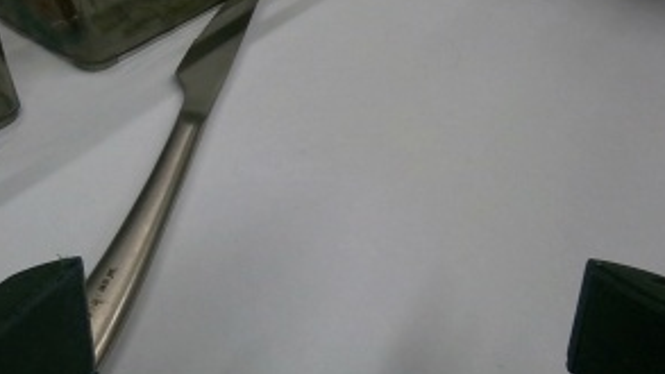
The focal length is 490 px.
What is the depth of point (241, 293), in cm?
15.2
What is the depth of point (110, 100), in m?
0.197
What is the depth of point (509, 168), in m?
0.206
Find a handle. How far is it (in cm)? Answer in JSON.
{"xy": [114, 284], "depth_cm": 14.5}
